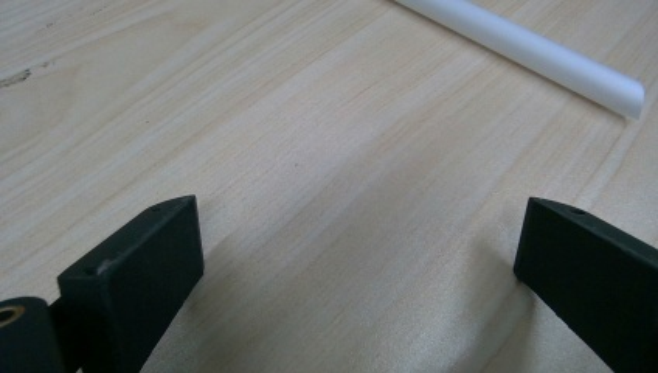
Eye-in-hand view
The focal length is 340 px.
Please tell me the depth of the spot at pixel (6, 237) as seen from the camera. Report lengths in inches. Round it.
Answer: About 4 inches
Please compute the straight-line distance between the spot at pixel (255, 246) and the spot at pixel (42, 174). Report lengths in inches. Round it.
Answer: About 3 inches
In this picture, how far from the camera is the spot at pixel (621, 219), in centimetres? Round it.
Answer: About 11 centimetres
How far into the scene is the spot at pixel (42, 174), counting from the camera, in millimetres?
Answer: About 115 millimetres
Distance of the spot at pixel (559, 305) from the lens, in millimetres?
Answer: About 73 millimetres
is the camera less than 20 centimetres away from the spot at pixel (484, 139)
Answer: Yes
